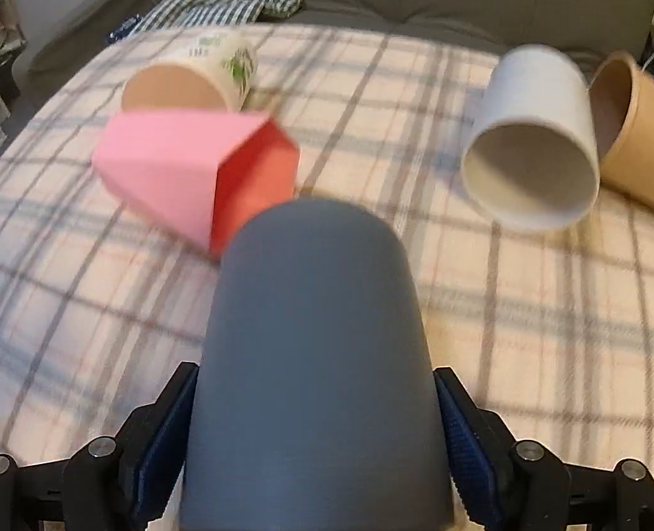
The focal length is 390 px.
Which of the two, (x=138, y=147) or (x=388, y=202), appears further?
(x=388, y=202)

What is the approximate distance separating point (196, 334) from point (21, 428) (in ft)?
0.356

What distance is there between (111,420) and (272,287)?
0.377 feet

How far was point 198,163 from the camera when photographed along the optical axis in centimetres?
13.6

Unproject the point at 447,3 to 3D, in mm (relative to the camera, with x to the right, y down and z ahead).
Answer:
(261, -560, 669)

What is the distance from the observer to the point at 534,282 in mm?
175

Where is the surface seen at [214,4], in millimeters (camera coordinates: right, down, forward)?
(-244, -575, 693)

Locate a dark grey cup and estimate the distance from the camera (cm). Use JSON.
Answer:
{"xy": [310, 361], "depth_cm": 7.9}

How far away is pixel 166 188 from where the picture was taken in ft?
0.485

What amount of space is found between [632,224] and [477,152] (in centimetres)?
12.5

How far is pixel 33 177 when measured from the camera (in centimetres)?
22.4

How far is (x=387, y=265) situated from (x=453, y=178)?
12.8cm

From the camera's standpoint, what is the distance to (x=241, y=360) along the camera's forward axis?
8.2 cm

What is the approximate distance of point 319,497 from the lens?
0.063 metres

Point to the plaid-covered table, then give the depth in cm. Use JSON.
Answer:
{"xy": [570, 323], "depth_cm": 16.3}

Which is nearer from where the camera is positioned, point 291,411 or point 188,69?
point 291,411

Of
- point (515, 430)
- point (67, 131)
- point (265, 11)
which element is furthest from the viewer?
point (265, 11)

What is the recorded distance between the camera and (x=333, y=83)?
0.262 metres

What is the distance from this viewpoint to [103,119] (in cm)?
25.4
